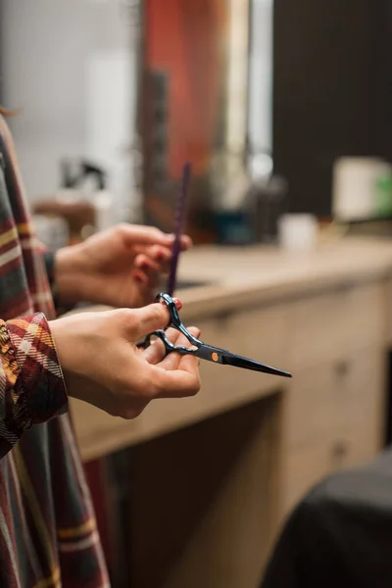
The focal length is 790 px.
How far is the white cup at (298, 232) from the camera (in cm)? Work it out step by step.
Endpoints: (277, 231), (318, 231)
True size ≈ 12.1 cm
Size in the image = 318 − 277 = 41 px
Depth = focal length × true size ÷ size in the image = 790 × 12.1 ÷ 41 = 233.1 cm
